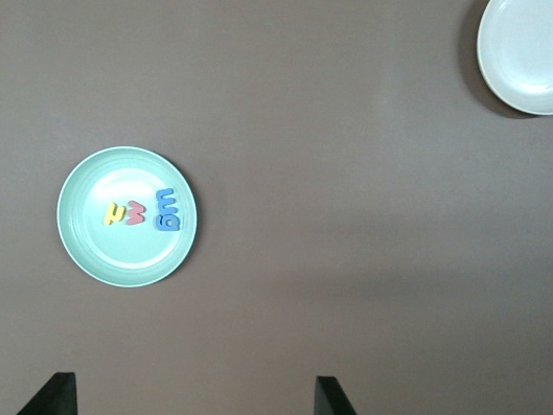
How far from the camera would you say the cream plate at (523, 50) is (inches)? It's roughly 21.4 inches from the lens.
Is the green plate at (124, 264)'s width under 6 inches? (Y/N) N
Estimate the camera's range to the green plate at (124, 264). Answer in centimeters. Roughly 60.1 centimeters from the viewpoint.
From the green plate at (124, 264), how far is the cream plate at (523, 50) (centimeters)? Estimated: 62.7 centimeters.
